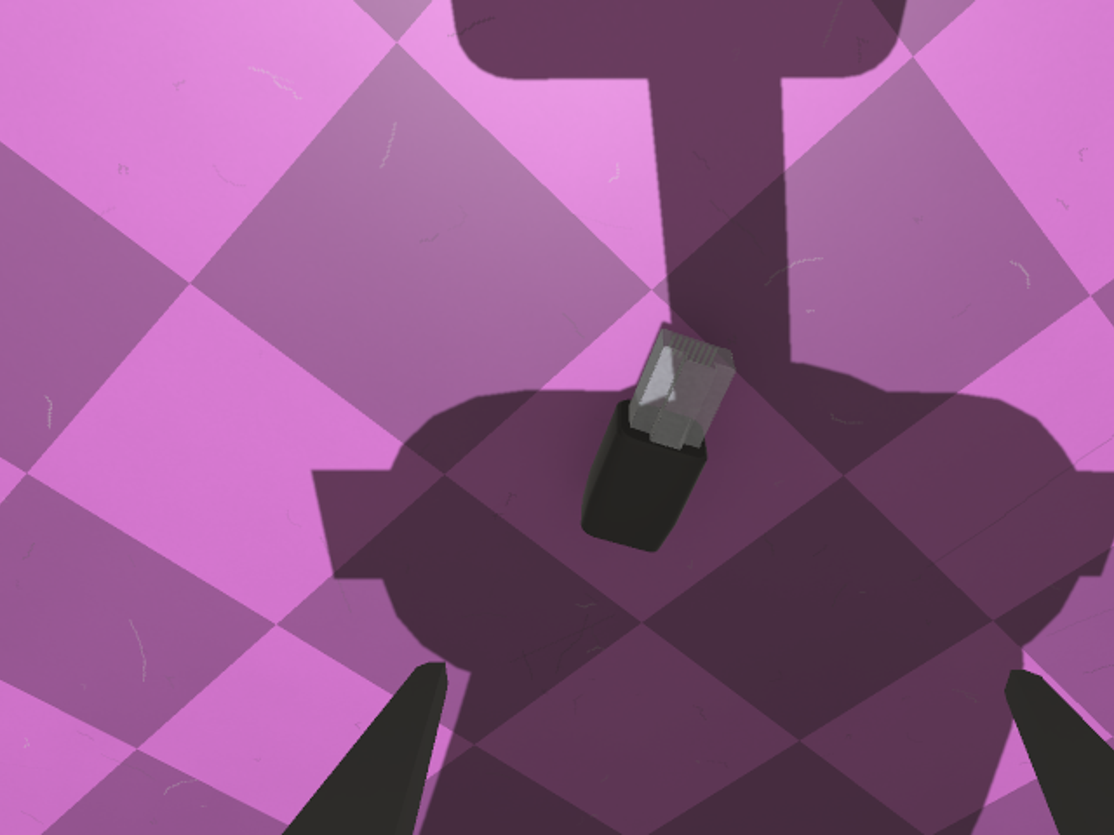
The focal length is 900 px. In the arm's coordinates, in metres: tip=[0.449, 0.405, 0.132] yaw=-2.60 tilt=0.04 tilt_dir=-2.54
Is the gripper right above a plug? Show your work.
Plug: pixel (657, 444)
Spot straight below the gripper: (698, 463)
Error right in the picture ≈ -0.006 m
Error up in the picture ≈ 0.004 m
Picture right, in the arm's axes = (cos(yaw), sin(yaw)) = (cos(-2.60), sin(-2.60)) = (-0.857, -0.516)
Picture up, in the arm's axes = (-sin(yaw), cos(yaw)) = (0.516, -0.857)
Move = error right * picture right + error up * picture up = -0.006 * (-0.857, -0.516) + 0.004 * (0.516, -0.857) = (0.007, 0.000) m
Goal = tip + move = (0.449, 0.405) + (0.007, 0.000) = (0.456, 0.405) m
Length of the move = sqrt(0.007^2 + 0.000^2) = 0.007 m
Lined up (within 0.02 m)? 0.007 < 0.02, so yes
